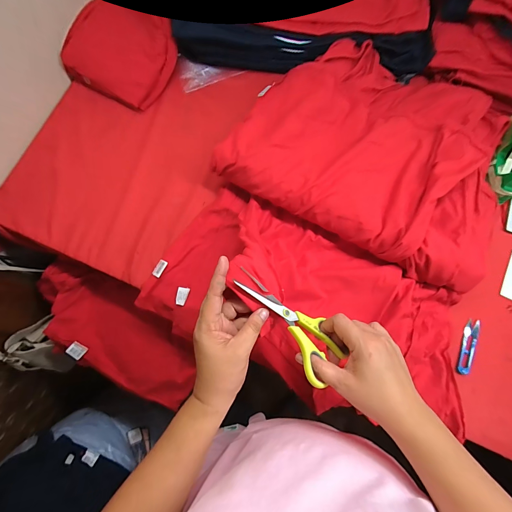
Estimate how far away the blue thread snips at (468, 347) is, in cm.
53.1
